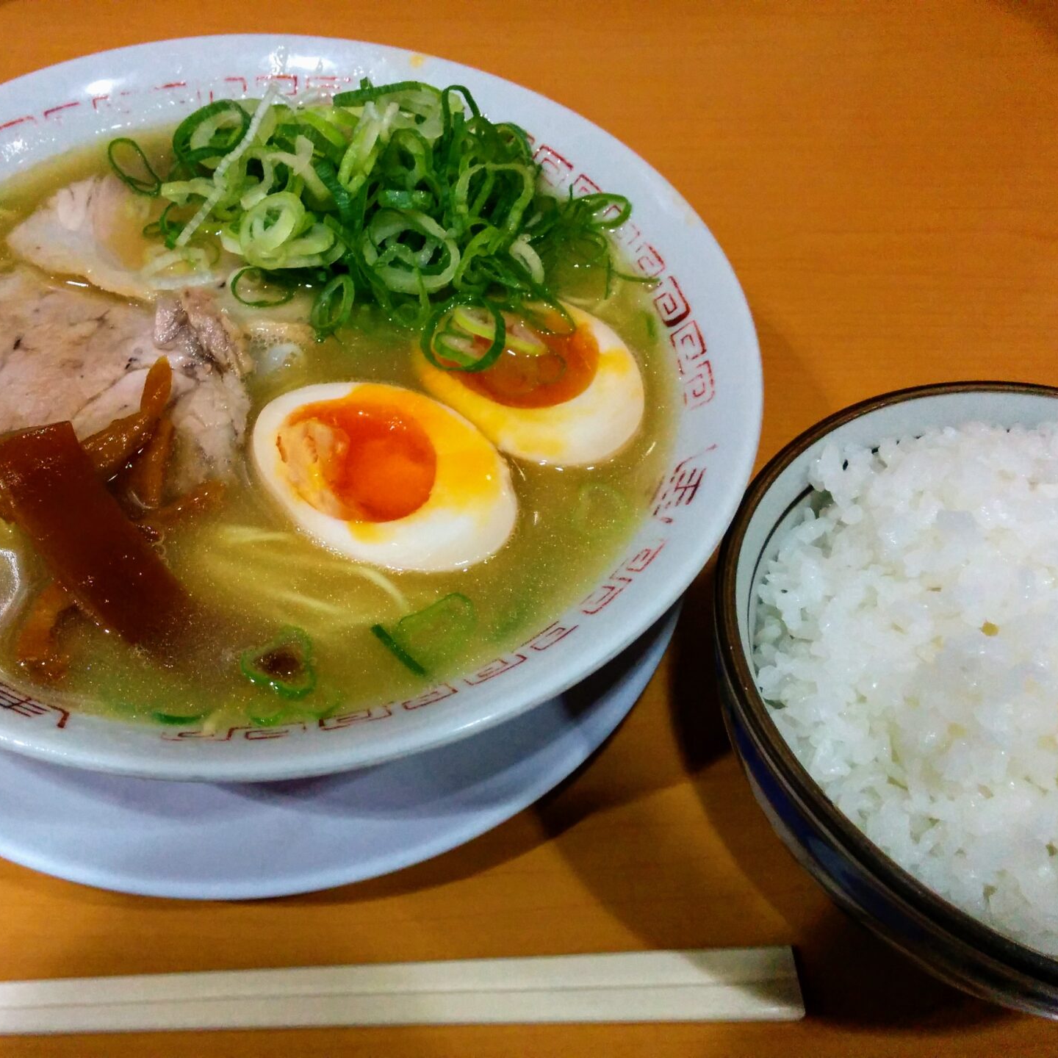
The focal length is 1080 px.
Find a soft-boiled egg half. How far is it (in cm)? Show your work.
Location: (385, 476)
Edge pixels: (256, 425), (515, 524)
Span in the image = sqrt((515 - 256)**2 + (524 - 425)**2) = 277 px
True span ~ 5.9 cm
Distance = focal length * true span / span in the image = 1080 * 5.9 / 277 = 23.0 cm
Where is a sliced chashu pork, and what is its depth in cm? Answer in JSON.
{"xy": [46, 371], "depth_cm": 23.7}
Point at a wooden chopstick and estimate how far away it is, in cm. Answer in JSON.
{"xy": [285, 999], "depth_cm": 19.0}
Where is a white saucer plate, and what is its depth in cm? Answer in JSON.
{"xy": [234, 812], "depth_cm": 20.0}
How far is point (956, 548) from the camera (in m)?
0.199
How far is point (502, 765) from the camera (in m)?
0.204
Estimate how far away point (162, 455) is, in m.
0.224
